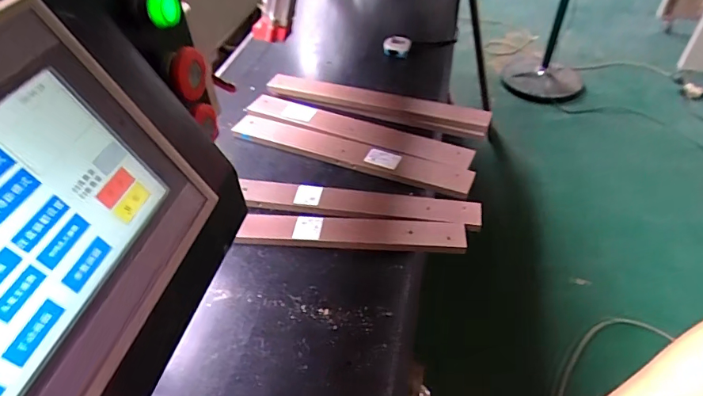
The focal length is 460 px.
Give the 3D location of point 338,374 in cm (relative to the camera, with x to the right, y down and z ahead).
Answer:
(-1.7, 22.6, 58.7)

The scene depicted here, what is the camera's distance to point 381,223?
2.484ft

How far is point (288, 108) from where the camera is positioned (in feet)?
3.52

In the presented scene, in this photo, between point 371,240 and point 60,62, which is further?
point 371,240

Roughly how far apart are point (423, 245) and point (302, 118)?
462 millimetres

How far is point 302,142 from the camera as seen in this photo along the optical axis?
94.9 cm

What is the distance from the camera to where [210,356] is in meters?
0.61

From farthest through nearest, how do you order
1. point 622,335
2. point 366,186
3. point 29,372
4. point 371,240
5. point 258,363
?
point 622,335 → point 366,186 → point 371,240 → point 258,363 → point 29,372

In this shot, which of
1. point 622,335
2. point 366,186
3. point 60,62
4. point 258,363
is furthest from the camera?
point 622,335

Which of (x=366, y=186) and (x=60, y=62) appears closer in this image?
(x=60, y=62)

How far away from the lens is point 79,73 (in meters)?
0.24

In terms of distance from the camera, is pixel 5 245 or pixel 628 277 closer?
pixel 5 245

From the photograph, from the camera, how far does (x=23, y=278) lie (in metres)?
0.20

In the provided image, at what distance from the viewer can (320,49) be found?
138.2cm

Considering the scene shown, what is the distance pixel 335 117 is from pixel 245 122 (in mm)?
204

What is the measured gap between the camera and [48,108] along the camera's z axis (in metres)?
0.23

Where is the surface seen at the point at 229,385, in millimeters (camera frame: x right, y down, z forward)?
(-155, 237, 579)

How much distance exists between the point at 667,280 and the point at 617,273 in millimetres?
174

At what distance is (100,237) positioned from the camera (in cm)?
23.4

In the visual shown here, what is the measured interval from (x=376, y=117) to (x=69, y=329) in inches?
35.23

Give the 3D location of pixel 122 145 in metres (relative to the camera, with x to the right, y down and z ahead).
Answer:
(-0.127, -0.029, 0.254)

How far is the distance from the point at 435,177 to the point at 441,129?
0.642ft

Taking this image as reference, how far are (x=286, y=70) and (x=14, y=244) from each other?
3.566 ft
